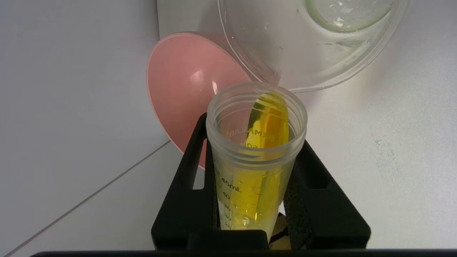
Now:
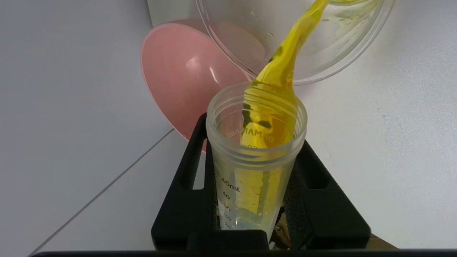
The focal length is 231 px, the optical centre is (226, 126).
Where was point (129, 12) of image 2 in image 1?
[140, 24]
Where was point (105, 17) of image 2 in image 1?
[116, 25]
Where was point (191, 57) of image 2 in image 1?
[196, 71]
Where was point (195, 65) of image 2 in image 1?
[198, 79]
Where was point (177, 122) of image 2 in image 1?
[174, 133]
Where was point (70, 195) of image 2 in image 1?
[50, 202]
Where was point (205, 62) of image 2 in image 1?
[208, 77]
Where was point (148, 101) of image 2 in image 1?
[145, 113]
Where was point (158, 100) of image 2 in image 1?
[158, 109]
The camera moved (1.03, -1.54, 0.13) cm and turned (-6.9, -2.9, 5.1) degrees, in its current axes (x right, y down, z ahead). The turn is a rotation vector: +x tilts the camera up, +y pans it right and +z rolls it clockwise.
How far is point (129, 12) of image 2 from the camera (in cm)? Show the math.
In image 1: (140, 24)
Lens distortion: small
With the camera's turn undone = (140, 24) rotated by (6.9, 2.9, -5.1) degrees = (138, -1)
Disparity in y = -1 - 12 = -13 px
Pixels from centre = -1 - 126 = -127 px
Depth = (focal length * move down - pixels from centre * move ahead) / disparity = (231 * (-1.54) - (-127) * 0.13) / (-13) = (-355.74 - (-16.51)) / (-13) = -339.23 / (-13) = 26.1 cm
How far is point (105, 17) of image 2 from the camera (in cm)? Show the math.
In image 1: (116, 25)
Lens distortion: small
With the camera's turn undone = (116, 25) rotated by (6.9, 2.9, -5.1) degrees = (114, 3)
Disparity in y = 3 - 17 = -14 px
Pixels from centre = 3 - 126 = -123 px
Depth = (focal length * move down - pixels from centre * move ahead) / disparity = (231 * (-1.54) - (-123) * 0.13) / (-14) = (-355.74 - (-15.99)) / (-14) = -339.75 / (-14) = 24.3 cm
